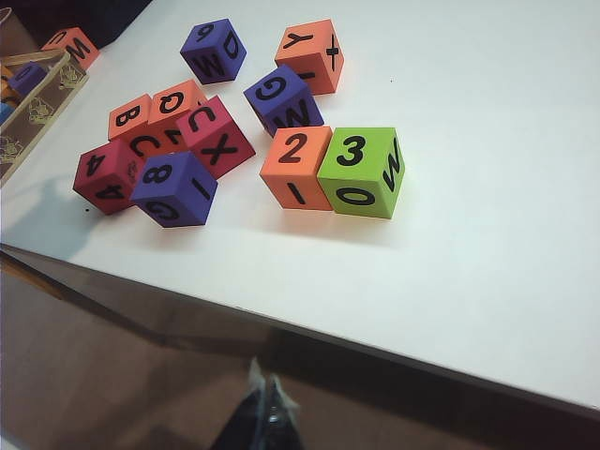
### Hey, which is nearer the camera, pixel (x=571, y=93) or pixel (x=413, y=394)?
Pixel (x=571, y=93) is closer to the camera.

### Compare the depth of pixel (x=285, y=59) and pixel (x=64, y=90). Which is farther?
It's pixel (x=64, y=90).

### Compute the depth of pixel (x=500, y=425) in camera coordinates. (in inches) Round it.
Approximately 35 inches.

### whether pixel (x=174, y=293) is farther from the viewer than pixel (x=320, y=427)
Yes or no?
no

